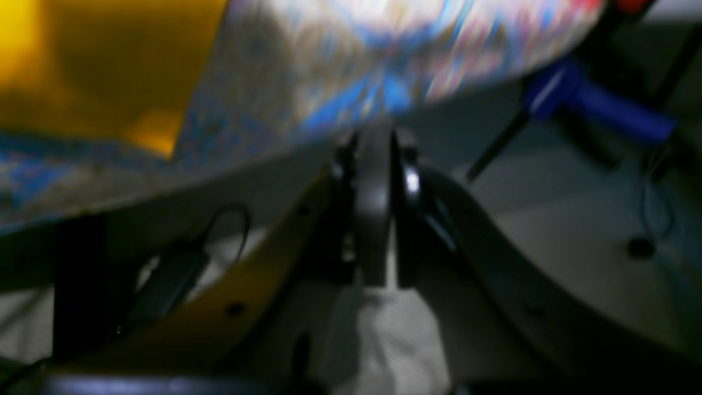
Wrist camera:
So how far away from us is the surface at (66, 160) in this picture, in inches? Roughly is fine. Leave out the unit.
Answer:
8
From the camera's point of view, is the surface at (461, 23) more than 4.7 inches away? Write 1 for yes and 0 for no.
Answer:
1
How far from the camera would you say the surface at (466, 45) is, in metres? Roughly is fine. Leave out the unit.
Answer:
0.26
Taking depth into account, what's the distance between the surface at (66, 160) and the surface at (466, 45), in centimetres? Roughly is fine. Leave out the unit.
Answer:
25
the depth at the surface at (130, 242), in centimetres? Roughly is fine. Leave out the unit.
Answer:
68
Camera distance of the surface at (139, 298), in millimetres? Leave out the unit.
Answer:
624
